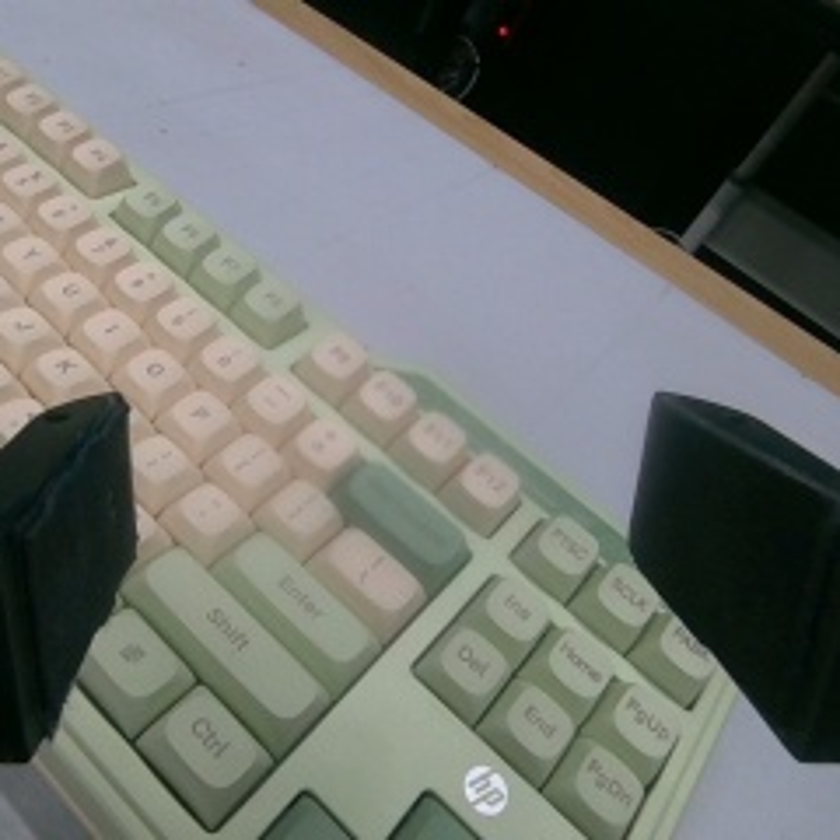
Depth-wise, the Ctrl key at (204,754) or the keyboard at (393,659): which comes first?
The Ctrl key
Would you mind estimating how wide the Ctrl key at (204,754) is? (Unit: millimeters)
21 millimeters
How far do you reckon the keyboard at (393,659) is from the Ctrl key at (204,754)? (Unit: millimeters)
51 millimeters
